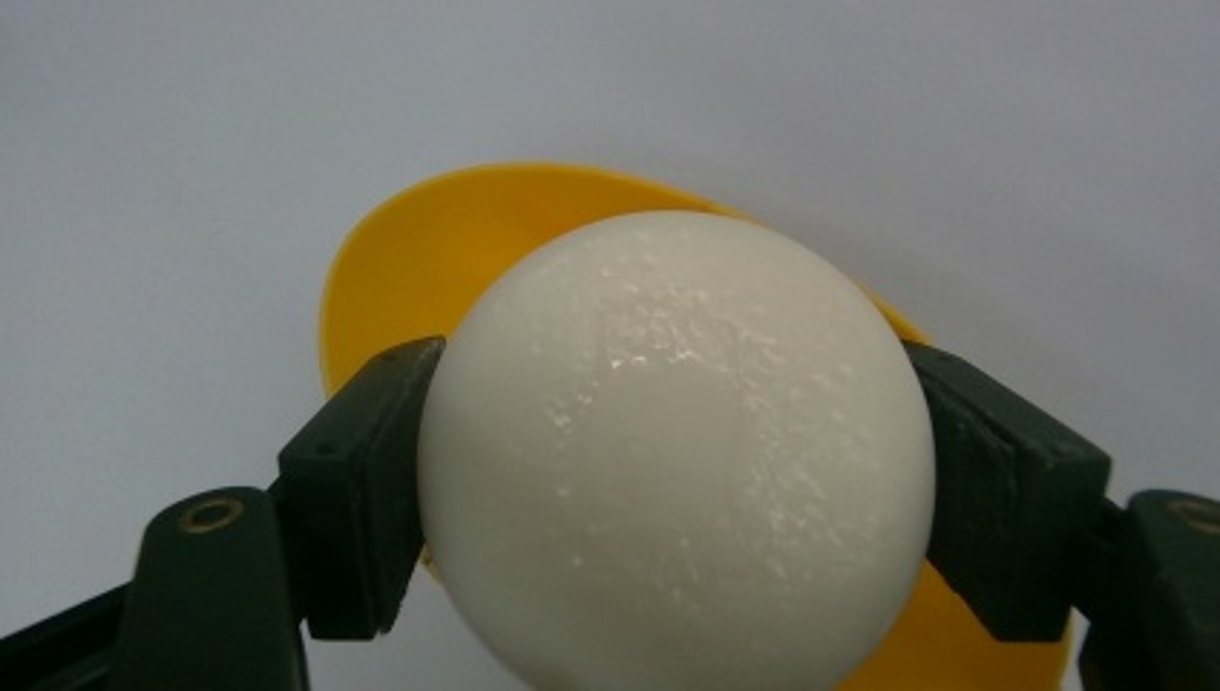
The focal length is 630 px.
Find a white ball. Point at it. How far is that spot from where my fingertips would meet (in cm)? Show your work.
Where the fingertips would meet: pixel (657, 393), depth ≈ 11.2 cm
White ball: pixel (674, 441), depth ≈ 7.2 cm
Ahead = object depth − fingertip depth = 7.2 − 11.2 = -4.0 cm
Right of the fingertips ≈ -0.1 cm
Down from the fingertips ≈ 0.3 cm
Distance = √(ahead² + right² + down²) = √((-4.0)² + (-0.1)² + 0.3²) = 4.0 cm
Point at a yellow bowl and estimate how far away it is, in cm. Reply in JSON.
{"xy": [441, 237], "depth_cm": 11.6}
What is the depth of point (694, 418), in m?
0.07
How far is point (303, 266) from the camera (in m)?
0.18
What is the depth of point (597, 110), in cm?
17.5
